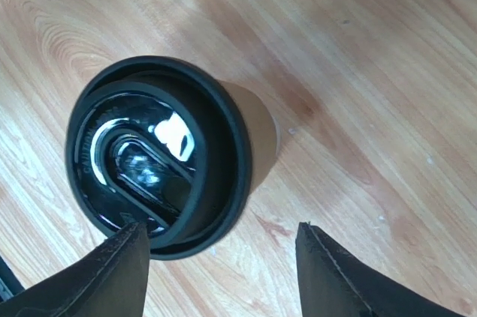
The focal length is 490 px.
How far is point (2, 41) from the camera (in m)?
0.35
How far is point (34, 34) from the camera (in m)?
0.34
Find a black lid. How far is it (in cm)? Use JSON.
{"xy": [158, 146], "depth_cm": 19.3}
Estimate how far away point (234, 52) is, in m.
0.28
